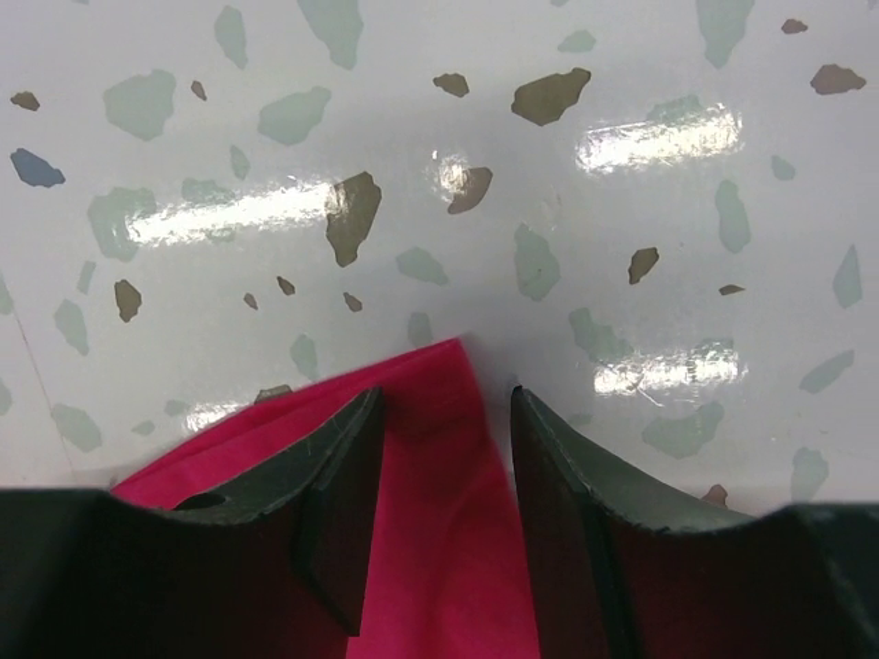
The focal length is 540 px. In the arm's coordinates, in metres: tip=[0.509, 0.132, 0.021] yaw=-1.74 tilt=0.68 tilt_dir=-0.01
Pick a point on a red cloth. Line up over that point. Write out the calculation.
Red cloth: at (447, 589)
Going straight down, the gripper lands at: (446, 399)
Error right in the image ≈ 0.000 m
Error up in the image ≈ -0.062 m
Image right, in the arm's axes = (cos(yaw), sin(yaw)) = (cos(-1.74), sin(-1.74)) = (-0.168, -0.986)
Image up, in the arm's axes = (-sin(yaw), cos(yaw)) = (0.986, -0.168)
Move = error right · image right + error up · image up = 0.000 · (-0.168, -0.986) + (-0.062) · (0.986, -0.168) = (-0.061, 0.010) m
New position = tip + move = (0.509, 0.132) + (-0.061, 0.010) = (0.448, 0.142) m
Distance to move = √((-0.061)² + 0.010²) = 0.062 m
Lined up before the move (within 0.02 m)? 0.062 ≥ 0.02, so no
